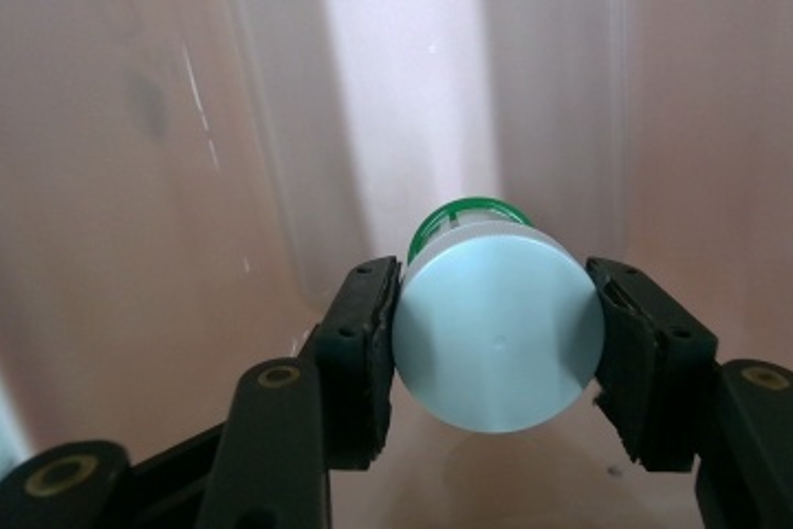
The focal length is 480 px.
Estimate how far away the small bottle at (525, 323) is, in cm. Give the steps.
Actual size ≈ 3.7 cm
Endpoints: (401, 297), (601, 339)
Apparent size = sqrt((601 - 401)^2 + (339 - 297)^2) = 204 px
Distance from the camera = focal length * actual size / apparent size = 480 * 3.7 / 204 = 8.7 cm
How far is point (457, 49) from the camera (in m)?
0.18
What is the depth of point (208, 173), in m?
0.19
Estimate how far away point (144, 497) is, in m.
0.06
